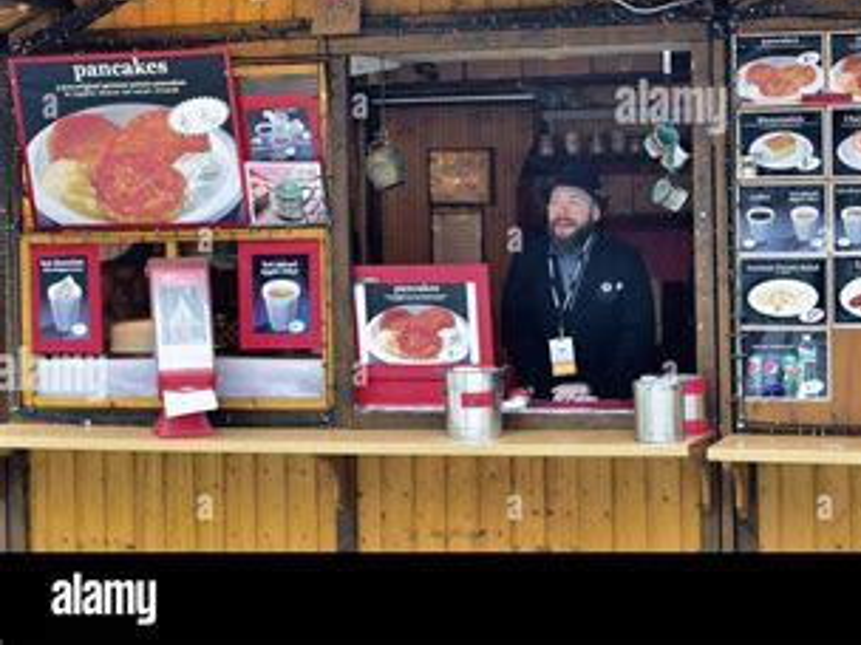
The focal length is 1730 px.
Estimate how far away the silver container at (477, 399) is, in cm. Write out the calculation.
Edge pixels: (473, 366), (473, 442)
Physical size: about 34.9 cm
Size in the image = 442 - 366 = 76 px
Distance = focal length * physical size / size in the image = 1730 * 34.9 / 76 = 794.4 cm
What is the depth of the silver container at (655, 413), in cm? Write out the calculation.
Edge pixels: (659, 373), (659, 444)
Physical size: about 31.7 cm
Size in the image = 444 - 373 = 71 px
Distance = focal length * physical size / size in the image = 1730 * 31.7 / 71 = 772.4 cm
